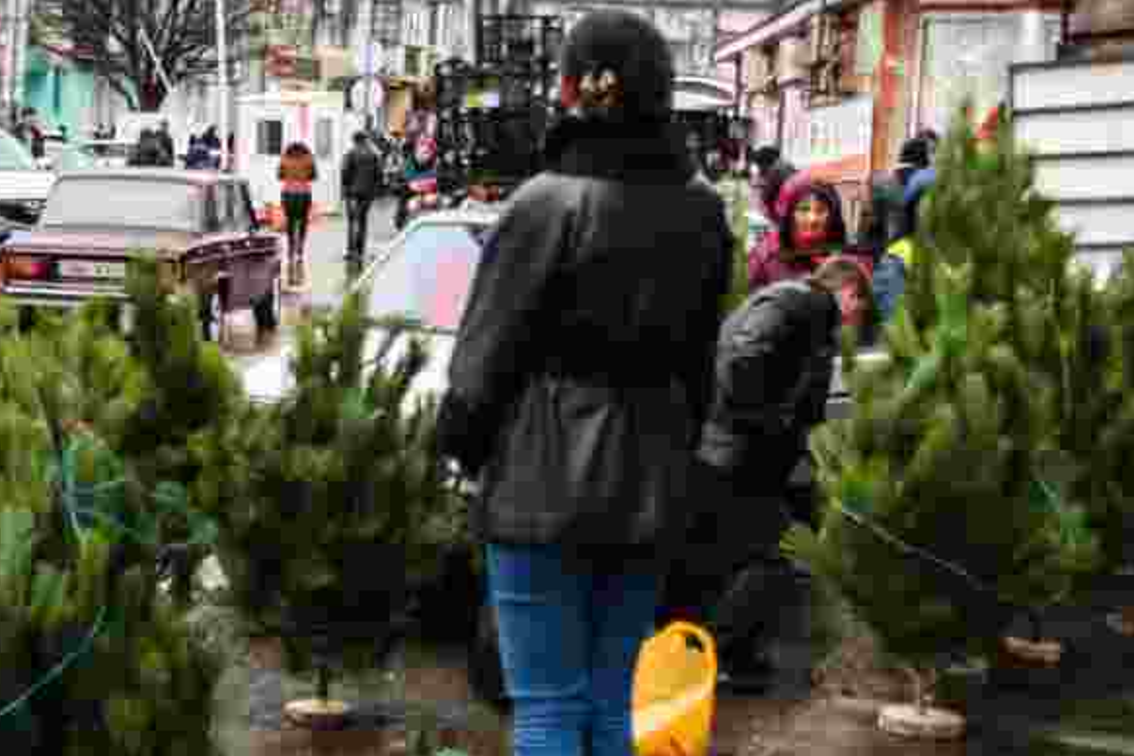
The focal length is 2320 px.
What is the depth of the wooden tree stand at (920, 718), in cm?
723.0
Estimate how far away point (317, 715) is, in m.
7.426
